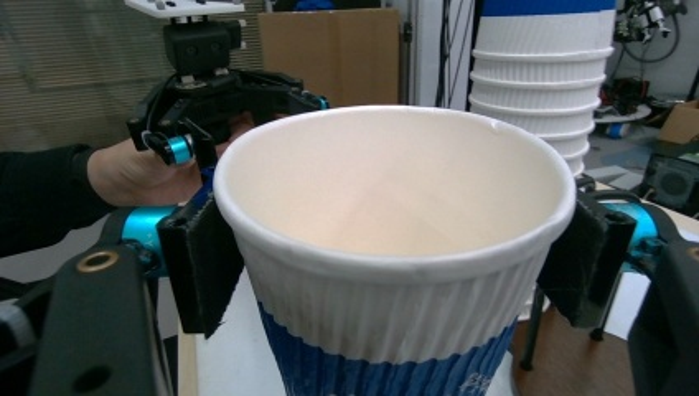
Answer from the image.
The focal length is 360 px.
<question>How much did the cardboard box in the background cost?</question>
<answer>Can't tell from the photo</answer>
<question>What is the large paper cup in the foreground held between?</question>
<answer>Two black gripper fingers</answer>
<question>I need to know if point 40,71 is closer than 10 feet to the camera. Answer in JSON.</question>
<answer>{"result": true}</answer>
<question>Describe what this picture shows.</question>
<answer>A robot gripper holds an empty white and blue paper cup up close, with a person's hand at another black device, a stack of similar cups and a cardboard box behind it.</answer>
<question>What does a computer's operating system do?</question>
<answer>It manages the hardware and lets other programs run.</answer>
